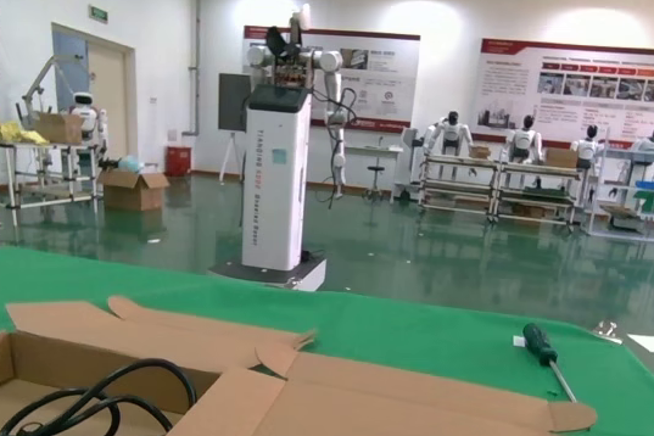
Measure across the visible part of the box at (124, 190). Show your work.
Real size ≈ 61.0 cm
Edge pixels: (104, 190), (163, 190)
Size in the image = 163 - 104 = 59 px
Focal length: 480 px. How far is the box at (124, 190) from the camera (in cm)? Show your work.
Distance from the camera = focal length × real size / size in the image = 480 × 61.0 / 59 = 496.3 cm
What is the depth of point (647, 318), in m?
3.227
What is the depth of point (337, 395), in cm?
46.3
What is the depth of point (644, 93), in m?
5.787
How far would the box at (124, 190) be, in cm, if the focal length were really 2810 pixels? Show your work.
Distance from the camera = focal length × real size / size in the image = 2810 × 61.0 / 59 = 2905.3 cm
